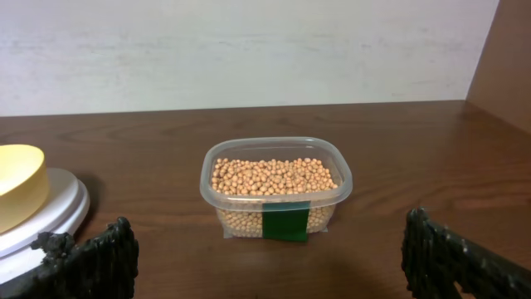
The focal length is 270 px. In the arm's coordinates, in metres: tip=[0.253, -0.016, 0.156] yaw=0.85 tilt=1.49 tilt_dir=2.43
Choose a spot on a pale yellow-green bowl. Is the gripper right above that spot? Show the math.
Pale yellow-green bowl: at (25, 187)
Spot straight below the gripper: below the picture
Offset right in the picture ≈ -0.233 m
Offset up in the picture ≈ 0.139 m
Picture right, in the arm's axes = (cos(yaw), sin(yaw)) = (cos(0.85), sin(0.85)) = (0.660, 0.751)
Picture up, in the arm's axes = (-sin(yaw), cos(yaw)) = (-0.751, 0.660)
Move = offset right * picture right + offset up * picture up = -0.233 * (0.660, 0.751) + 0.139 * (-0.751, 0.660) = (-0.258, -0.083) m
New position = tip + move = (0.253, -0.016) + (-0.258, -0.083) = (-0.005, -0.099) m
Distance to move = sqrt((-0.258)^2 + (-0.083)^2) = 0.271 m
Lined up (within 0.02 m)? 0.271 >= 0.02, so no
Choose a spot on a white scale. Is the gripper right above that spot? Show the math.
White scale: at (58, 218)
Spot straight below the gripper: below the picture
Offset right in the picture ≈ -0.219 m
Offset up in the picture ≈ 0.142 m
Picture right, in the arm's axes = (cos(yaw), sin(yaw)) = (cos(0.85), sin(0.85)) = (0.660, 0.751)
Picture up, in the arm's axes = (-sin(yaw), cos(yaw)) = (-0.751, 0.660)
Move = offset right * picture right + offset up * picture up = -0.219 * (0.660, 0.751) + 0.142 * (-0.751, 0.660) = (-0.251, -0.071) m
New position = tip + move = (0.253, -0.016) + (-0.251, -0.071) = (0.002, -0.087) m
Distance to move = sqrt((-0.251)^2 + (-0.071)^2) = 0.261 m
Lined up (within 0.02 m)? 0.261 >= 0.02, so no
